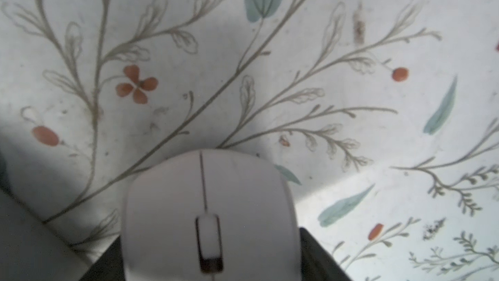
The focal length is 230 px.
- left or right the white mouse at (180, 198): left
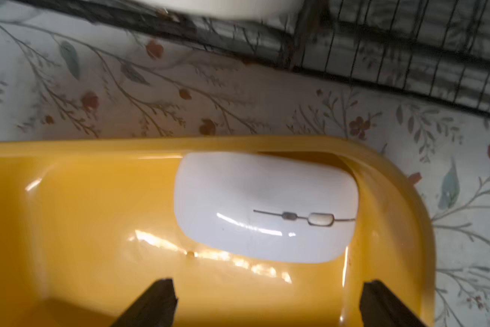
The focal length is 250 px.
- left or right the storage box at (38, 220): left
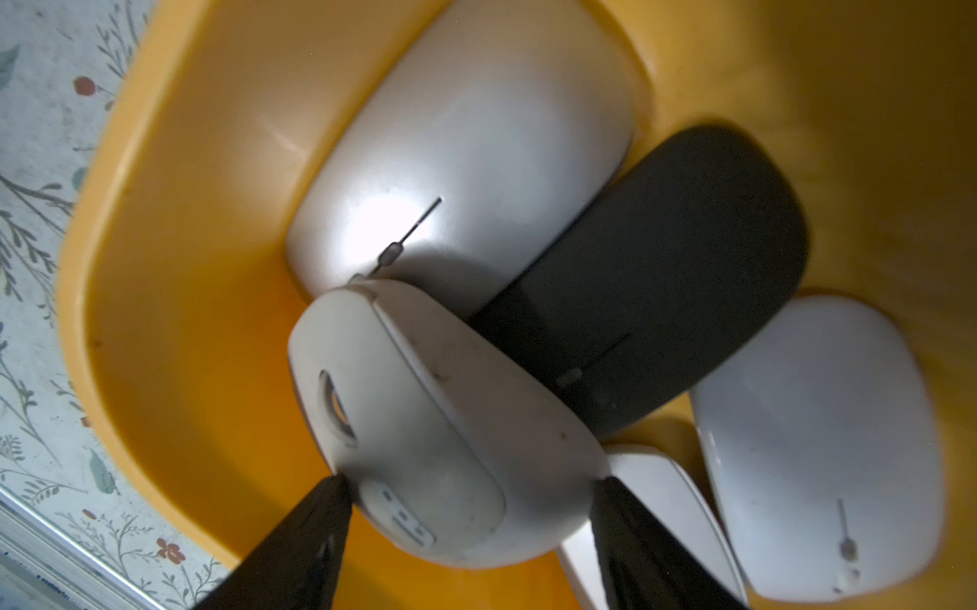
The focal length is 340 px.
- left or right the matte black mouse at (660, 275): right
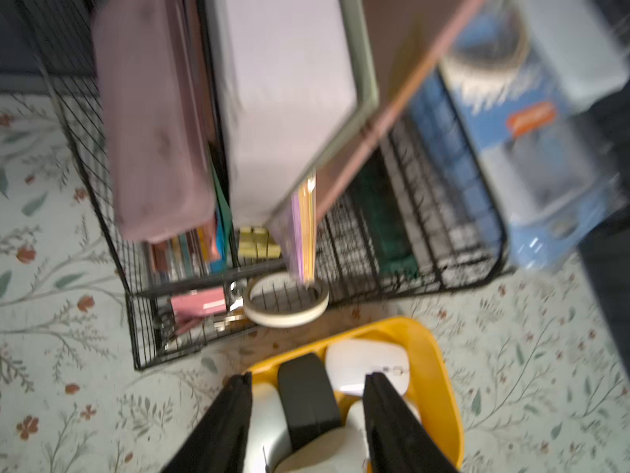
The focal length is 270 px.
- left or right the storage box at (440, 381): right
